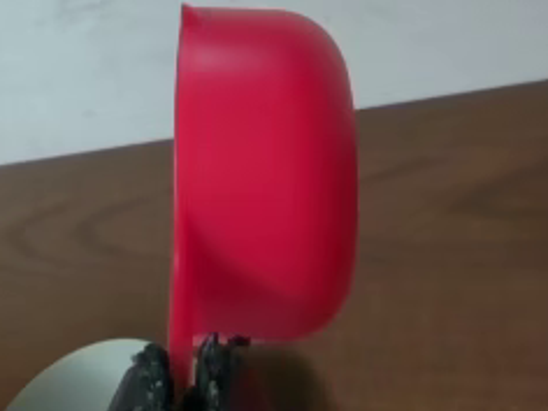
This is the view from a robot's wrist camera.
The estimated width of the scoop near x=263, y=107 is 1.0 inches.
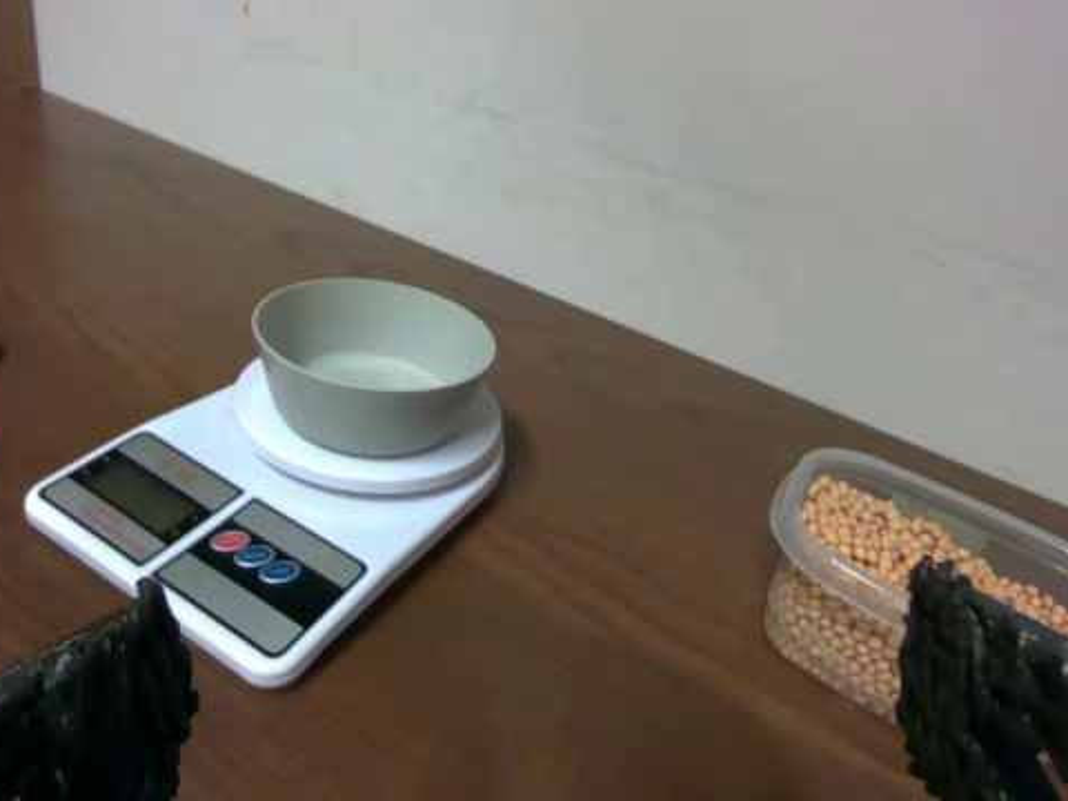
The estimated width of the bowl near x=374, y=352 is 4.3 inches.
